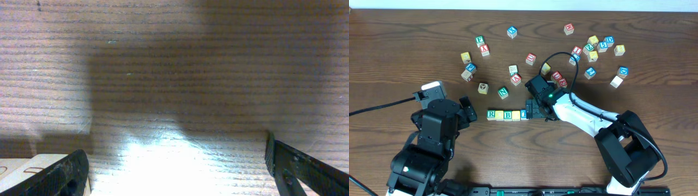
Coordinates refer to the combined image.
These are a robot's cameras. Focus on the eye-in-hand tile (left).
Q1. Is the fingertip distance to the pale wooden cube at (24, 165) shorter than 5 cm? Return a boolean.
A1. false

